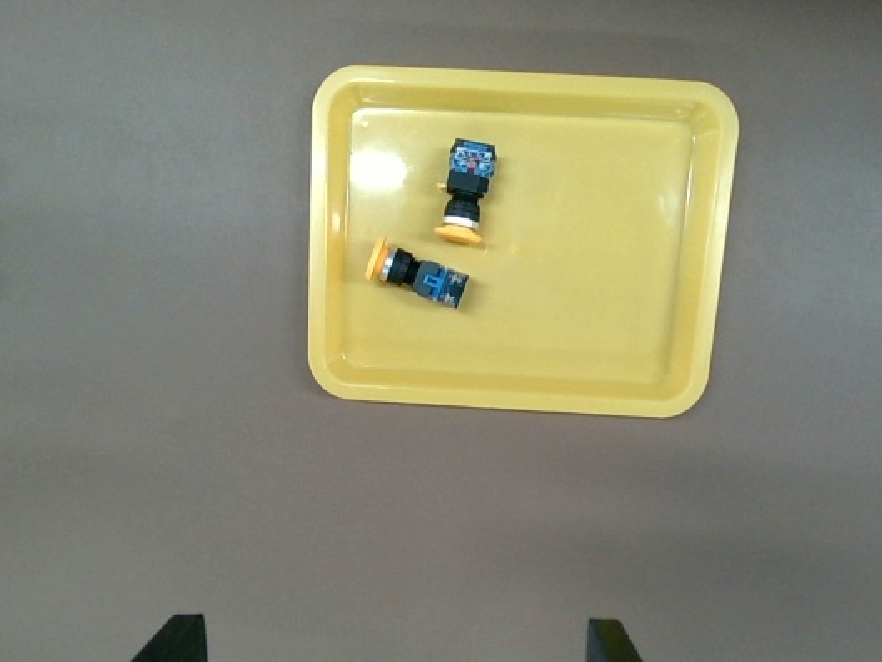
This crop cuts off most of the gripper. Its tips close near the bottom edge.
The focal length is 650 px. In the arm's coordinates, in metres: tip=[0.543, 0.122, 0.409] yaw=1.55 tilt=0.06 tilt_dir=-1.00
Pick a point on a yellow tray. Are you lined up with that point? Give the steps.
Yellow tray: at (587, 307)
Where the gripper would land: (452, 399)
Offset right in the image ≈ 0.115 m
Offset up in the image ≈ 0.075 m
Image right, in the arm's axes = (cos(yaw), sin(yaw)) = (cos(1.55), sin(1.55)) = (0.021, 1.000)
Image up, in the arm's axes = (-sin(yaw), cos(yaw)) = (-1.000, 0.021)
Move = offset right × image right + offset up × image up = 0.115 × (0.021, 1.000) + 0.075 × (-1.000, 0.021) = (-0.073, 0.117) m
Target = tip + move = (0.543, 0.122) + (-0.073, 0.117) = (0.470, 0.239) m
Distance to move = √((-0.073)² + 0.117²) = 0.138 m
Lined up (within 0.02 m)? 0.138 ≥ 0.02, so no
